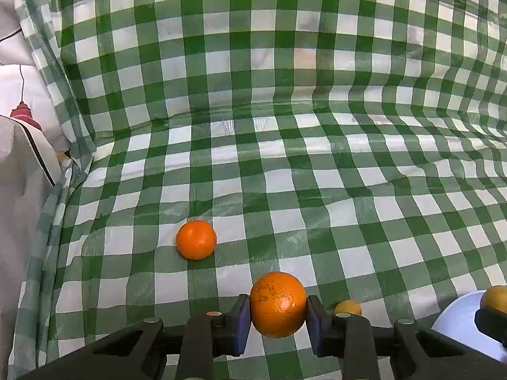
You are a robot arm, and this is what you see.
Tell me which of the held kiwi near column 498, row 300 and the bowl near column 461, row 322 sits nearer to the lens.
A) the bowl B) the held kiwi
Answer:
B
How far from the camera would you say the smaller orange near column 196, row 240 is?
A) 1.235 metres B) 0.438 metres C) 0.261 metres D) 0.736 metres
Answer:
C
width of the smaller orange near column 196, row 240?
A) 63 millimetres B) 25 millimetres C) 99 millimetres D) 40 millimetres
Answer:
D
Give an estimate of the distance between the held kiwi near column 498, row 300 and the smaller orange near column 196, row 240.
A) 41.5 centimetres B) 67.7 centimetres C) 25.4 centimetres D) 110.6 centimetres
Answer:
C
